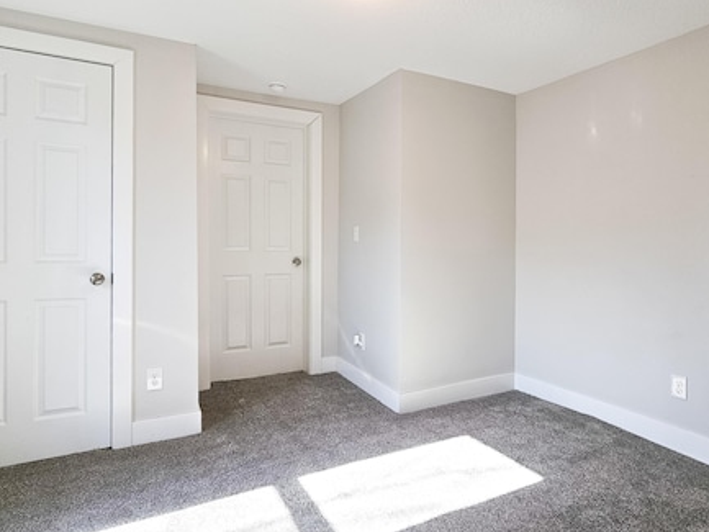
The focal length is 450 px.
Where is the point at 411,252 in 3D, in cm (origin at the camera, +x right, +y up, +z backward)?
(40, 9, -308)

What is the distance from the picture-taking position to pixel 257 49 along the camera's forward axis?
2783 millimetres

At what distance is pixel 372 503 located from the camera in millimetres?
2002

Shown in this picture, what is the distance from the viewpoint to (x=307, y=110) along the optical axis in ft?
12.5

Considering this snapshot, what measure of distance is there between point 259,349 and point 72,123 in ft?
7.10

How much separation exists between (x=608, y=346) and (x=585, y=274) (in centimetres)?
49

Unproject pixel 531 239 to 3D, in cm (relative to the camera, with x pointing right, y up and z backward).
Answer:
(135, 20, -337)

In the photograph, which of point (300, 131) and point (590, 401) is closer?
point (590, 401)

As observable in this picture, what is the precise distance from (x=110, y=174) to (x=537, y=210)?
9.22ft

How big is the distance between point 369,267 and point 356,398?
97 centimetres

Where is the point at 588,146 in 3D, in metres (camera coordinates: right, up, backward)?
(1.56, 0.79, -2.91)

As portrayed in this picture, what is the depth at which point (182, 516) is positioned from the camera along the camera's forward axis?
6.42 ft

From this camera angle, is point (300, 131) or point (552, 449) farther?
point (300, 131)

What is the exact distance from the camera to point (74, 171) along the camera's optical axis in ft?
8.21

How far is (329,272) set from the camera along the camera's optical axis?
12.9 feet

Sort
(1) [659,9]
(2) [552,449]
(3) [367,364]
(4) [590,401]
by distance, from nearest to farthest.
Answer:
(1) [659,9] < (2) [552,449] < (4) [590,401] < (3) [367,364]

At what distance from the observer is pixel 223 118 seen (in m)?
3.66

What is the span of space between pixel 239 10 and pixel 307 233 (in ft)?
6.46

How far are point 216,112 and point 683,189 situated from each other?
3.21 m

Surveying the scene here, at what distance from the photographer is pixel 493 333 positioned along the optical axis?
3428mm

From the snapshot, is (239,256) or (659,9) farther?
(239,256)

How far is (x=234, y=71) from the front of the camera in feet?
10.4

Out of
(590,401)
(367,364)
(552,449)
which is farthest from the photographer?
(367,364)
